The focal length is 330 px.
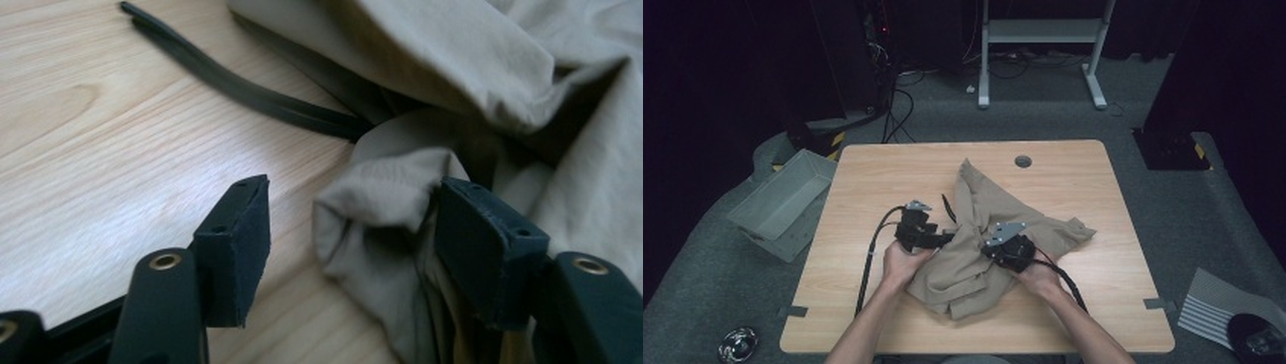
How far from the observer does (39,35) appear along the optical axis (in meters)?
0.14

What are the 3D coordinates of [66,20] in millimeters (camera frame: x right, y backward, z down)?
(-115, -147, -73)

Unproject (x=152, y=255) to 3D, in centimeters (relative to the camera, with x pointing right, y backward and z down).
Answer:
(-3.5, -6.8, 1.5)

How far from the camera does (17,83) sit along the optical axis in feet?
0.43

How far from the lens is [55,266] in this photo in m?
0.11

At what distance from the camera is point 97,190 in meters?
0.12

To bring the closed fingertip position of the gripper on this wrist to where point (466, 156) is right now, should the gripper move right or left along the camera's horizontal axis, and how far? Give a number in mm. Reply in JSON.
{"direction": "right", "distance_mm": 45}

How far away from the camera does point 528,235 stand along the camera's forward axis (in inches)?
2.69

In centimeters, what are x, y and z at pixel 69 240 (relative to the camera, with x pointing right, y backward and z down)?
(-8.8, -11.3, 2.0)

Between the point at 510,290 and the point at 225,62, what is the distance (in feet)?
0.49

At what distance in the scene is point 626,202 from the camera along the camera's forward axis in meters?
0.09

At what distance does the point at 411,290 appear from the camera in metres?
0.11

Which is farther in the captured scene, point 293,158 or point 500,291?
point 293,158

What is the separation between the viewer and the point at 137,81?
0.472 ft

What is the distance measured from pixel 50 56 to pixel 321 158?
12.3 cm

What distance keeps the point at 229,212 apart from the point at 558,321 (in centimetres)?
7.1

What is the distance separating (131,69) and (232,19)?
0.06 metres

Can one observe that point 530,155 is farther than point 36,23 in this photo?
No

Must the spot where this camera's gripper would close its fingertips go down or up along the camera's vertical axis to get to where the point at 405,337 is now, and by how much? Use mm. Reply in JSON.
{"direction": "down", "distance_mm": 41}

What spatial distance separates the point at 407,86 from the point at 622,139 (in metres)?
0.07

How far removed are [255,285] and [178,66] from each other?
0.12 metres

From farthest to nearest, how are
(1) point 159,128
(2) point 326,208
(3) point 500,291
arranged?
(1) point 159,128 → (2) point 326,208 → (3) point 500,291

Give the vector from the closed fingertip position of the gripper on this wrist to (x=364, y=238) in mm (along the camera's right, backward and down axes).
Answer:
(5, -1, 12)

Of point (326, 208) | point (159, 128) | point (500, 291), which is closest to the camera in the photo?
point (500, 291)

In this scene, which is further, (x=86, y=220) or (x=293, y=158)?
(x=293, y=158)

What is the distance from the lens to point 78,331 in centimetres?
6.0

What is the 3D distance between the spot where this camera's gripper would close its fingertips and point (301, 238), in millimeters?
32
